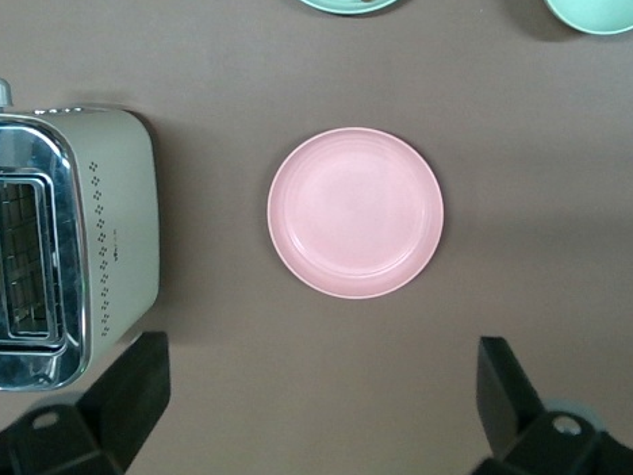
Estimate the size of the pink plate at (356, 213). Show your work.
Real size: about 20.3 cm
Edge pixels: (267, 213), (444, 213)
Size in pixels = 444 - 267 = 177 px
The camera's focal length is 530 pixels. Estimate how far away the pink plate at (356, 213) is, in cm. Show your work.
Distance from the camera = focal length * real size / size in pixels = 530 * 20.3 / 177 = 60.8 cm
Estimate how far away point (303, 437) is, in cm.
66.1
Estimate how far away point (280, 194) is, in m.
0.606
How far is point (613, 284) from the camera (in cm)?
61.5
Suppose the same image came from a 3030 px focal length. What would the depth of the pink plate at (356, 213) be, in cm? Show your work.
Distance from the camera = focal length * real size / size in pixels = 3030 * 20.3 / 177 = 347.5 cm
